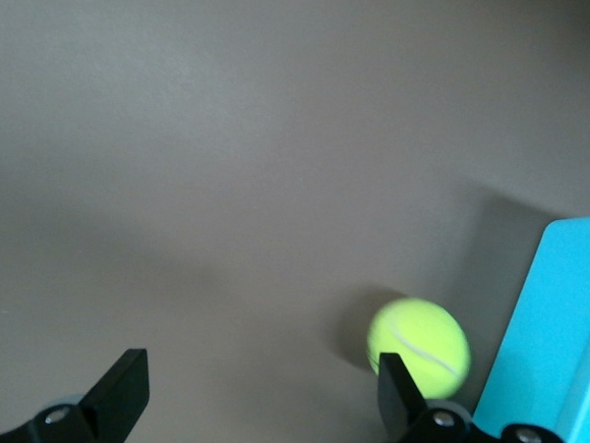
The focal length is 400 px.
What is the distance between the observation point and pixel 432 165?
306mm

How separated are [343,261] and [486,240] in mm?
114

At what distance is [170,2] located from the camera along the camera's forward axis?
29.8 centimetres

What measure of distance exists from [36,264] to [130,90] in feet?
0.504

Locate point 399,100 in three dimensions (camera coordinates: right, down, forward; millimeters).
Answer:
(81, -94, 304)

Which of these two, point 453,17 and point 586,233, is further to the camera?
point 453,17

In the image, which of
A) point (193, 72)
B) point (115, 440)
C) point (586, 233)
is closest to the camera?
point (115, 440)

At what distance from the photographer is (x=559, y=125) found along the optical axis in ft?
1.009

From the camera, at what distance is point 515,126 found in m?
0.307

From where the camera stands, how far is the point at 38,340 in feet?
0.996

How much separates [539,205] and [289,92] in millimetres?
216

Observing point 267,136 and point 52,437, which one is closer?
point 52,437

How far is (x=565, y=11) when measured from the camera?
0.305m

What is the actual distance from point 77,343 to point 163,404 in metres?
0.082

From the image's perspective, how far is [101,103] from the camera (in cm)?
29.9

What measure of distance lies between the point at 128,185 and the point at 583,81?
0.364m

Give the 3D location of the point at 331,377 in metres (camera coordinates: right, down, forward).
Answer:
(0.028, 0.122, 0.310)

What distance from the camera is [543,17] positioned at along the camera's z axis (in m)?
0.304

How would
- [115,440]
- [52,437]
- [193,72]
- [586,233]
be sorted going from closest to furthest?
[52,437] → [115,440] → [586,233] → [193,72]

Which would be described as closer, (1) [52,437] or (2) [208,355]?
(1) [52,437]

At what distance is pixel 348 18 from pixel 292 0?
4.5 cm

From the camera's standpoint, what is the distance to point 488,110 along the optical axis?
30.6 cm

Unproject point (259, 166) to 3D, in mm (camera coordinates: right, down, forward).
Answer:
(-27, -42, 303)
